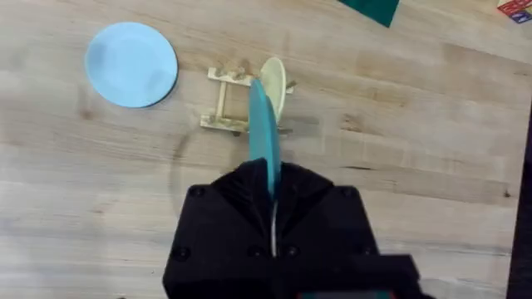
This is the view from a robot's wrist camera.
| the plate @ [131, 67] width, estimated | 0.12 meters |
